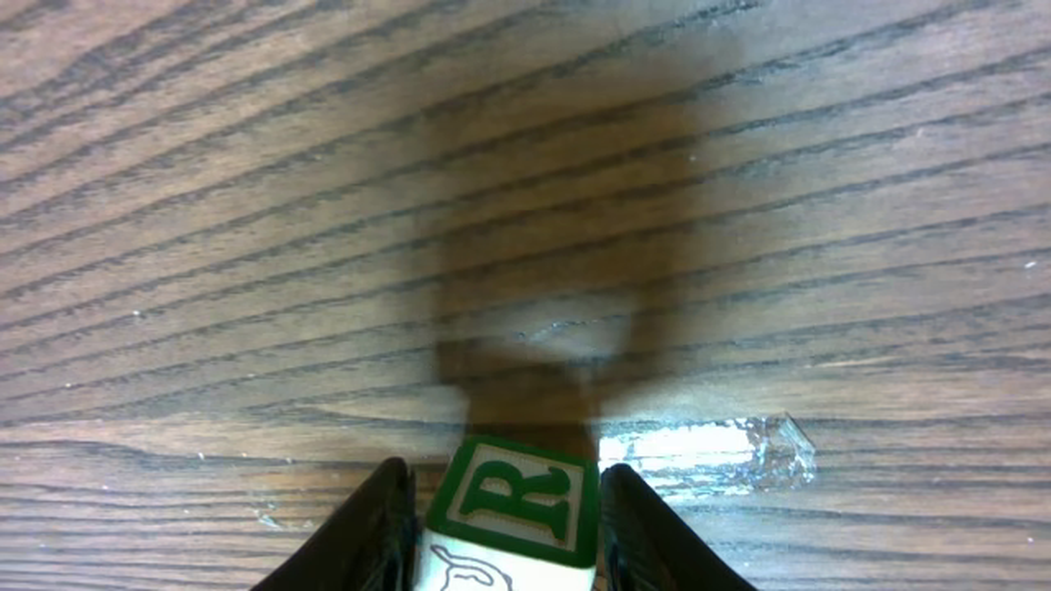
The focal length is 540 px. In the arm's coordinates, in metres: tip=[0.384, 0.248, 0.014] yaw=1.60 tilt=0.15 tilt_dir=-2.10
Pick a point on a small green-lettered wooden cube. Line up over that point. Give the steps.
Small green-lettered wooden cube: at (509, 539)
Spot straight below the gripper: (519, 489)
Error right in the image ≈ 0.000 m
Error up in the image ≈ 0.003 m
Image right, in the arm's axes = (cos(yaw), sin(yaw)) = (cos(1.60), sin(1.60)) = (-0.029, 1.000)
Image up, in the arm's axes = (-sin(yaw), cos(yaw)) = (-1.000, -0.029)
Move = error right × image right + error up × image up = 0.000 × (-0.029, 1.000) + 0.003 × (-1.000, -0.029) = (-0.003, 0.000) m
New position = tip + move = (0.384, 0.248) + (-0.003, 0.000) = (0.381, 0.248) m
Distance to move = √((-0.003)² + 0.000²) = 0.003 m
Lined up already (within 0.02 m)? 0.003 < 0.02, so yes
